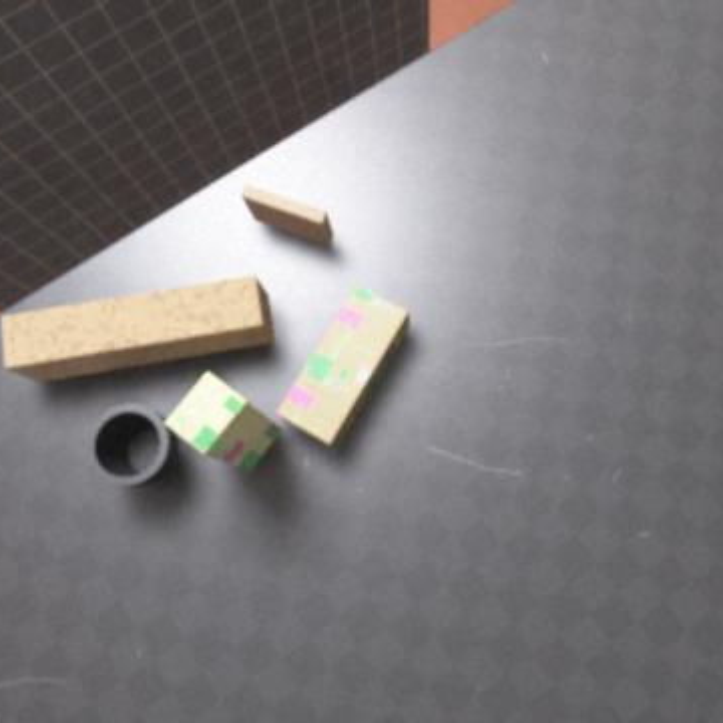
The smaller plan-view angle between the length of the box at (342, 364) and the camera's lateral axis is 59°.
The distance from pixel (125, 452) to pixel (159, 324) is 0.087 metres.
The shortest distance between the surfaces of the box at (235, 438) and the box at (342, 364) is 0.005 metres.
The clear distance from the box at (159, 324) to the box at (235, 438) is 0.039 metres.
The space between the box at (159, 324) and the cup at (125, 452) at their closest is 0.034 metres.
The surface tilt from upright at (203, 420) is 90°.
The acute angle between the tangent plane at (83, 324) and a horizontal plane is 0°.
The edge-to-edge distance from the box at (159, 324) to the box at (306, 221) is 0.046 metres.
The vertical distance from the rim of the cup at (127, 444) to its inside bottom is 0.039 metres.
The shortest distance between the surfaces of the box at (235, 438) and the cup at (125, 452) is 0.018 metres.
